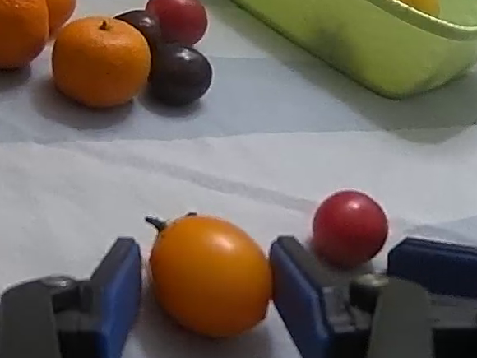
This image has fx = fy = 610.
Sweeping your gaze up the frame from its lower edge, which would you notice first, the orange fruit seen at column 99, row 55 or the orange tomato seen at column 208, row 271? The orange tomato.
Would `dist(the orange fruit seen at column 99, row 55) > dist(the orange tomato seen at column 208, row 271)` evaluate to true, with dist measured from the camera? Yes.
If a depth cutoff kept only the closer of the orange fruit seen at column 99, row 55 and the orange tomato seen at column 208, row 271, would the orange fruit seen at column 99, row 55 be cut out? Yes.
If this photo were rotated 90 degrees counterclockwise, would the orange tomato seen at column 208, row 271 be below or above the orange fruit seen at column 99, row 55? Above.
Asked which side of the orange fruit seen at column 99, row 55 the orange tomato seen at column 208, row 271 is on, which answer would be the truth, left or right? Right.
